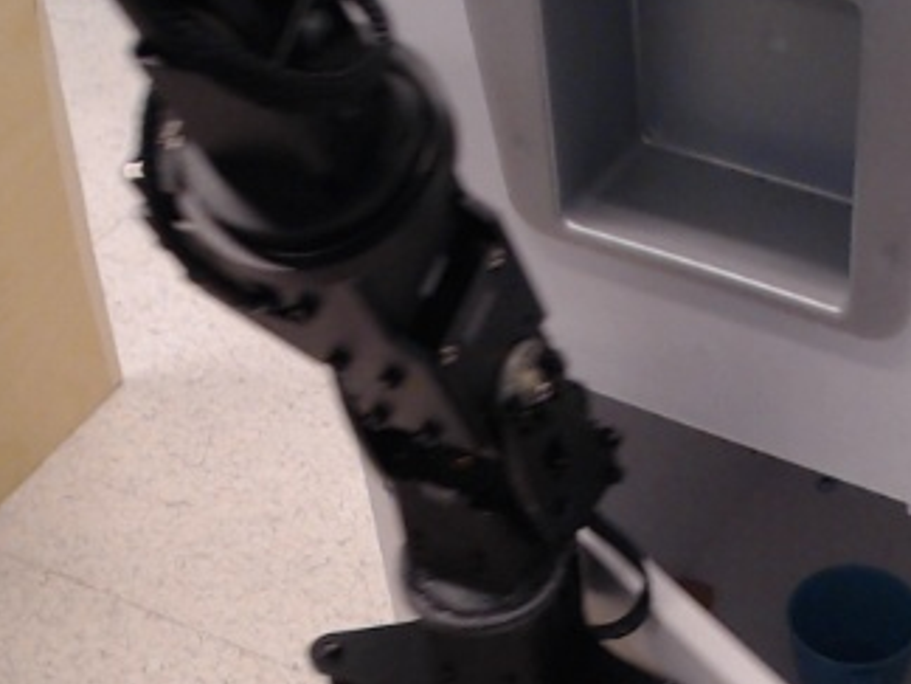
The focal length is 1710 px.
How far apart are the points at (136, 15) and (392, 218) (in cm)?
5.2
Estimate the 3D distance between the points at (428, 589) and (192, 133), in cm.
16.1
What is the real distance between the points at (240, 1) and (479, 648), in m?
0.206
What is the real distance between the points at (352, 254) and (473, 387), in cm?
5.7
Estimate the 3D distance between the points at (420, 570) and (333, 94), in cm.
16.1
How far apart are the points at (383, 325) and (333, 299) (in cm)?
2.3
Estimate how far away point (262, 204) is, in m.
0.278
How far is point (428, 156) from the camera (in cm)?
28.0
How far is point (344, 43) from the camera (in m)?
0.259
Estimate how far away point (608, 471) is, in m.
0.410
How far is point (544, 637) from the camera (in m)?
0.425
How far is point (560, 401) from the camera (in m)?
0.367
